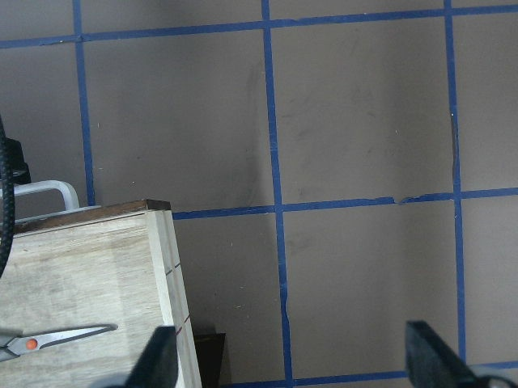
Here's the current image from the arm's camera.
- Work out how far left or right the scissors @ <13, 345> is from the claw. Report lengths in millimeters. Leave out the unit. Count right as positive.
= -255
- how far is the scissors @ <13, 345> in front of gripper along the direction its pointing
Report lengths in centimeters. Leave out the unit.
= 19.1
